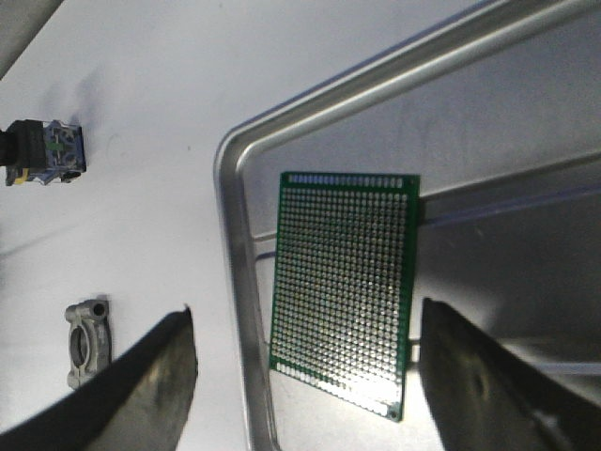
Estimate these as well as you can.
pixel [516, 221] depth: 12.7 centimetres
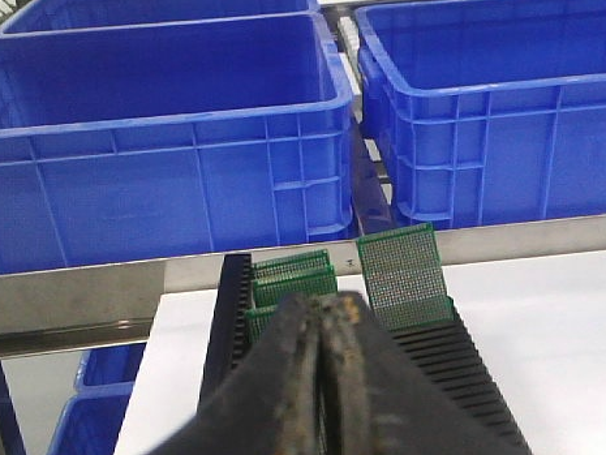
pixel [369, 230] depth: 62.7 centimetres
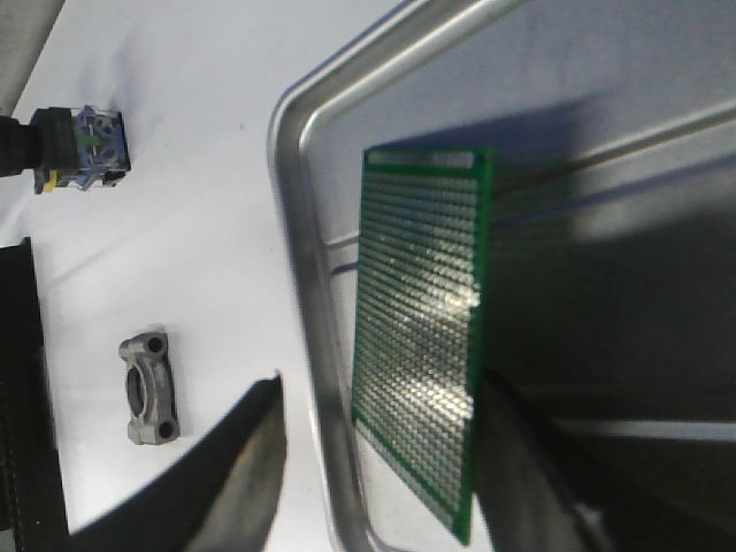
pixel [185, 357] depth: 26.1 centimetres
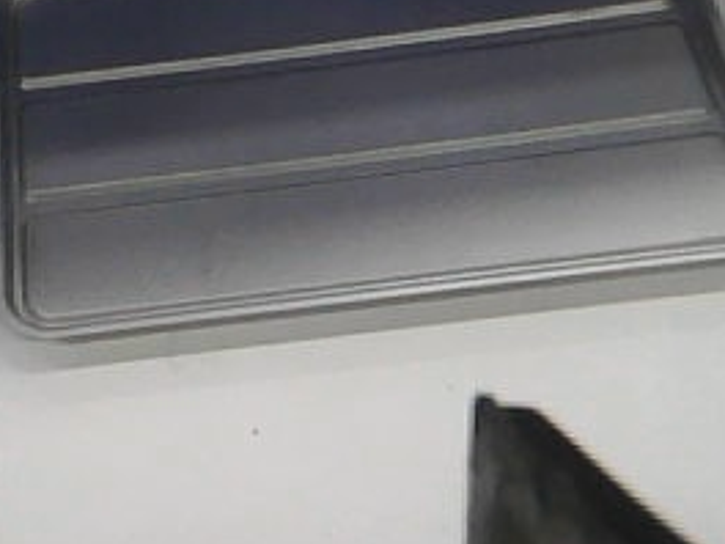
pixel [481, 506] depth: 11.3 centimetres
